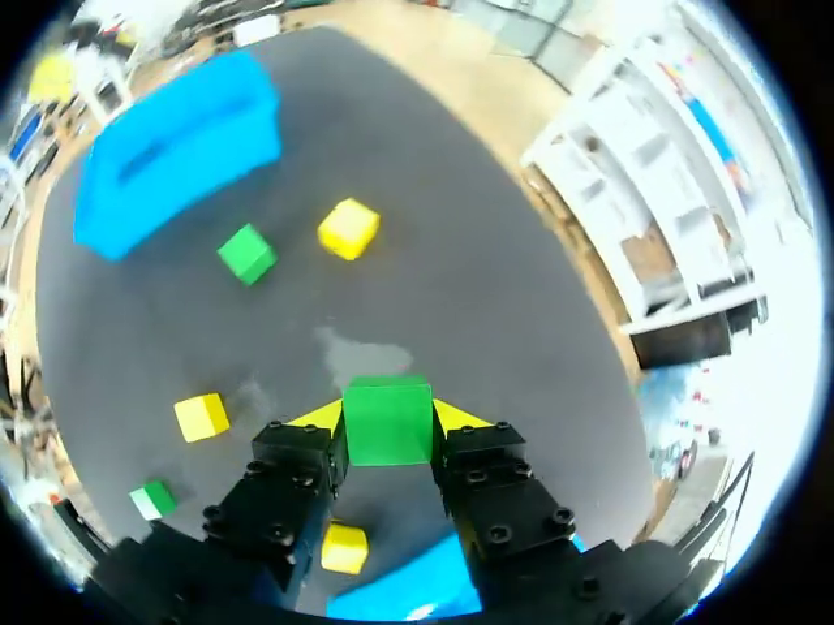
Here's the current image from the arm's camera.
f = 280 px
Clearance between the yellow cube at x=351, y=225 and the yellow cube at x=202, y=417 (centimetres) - 14.8 centimetres
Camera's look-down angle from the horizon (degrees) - 73 degrees
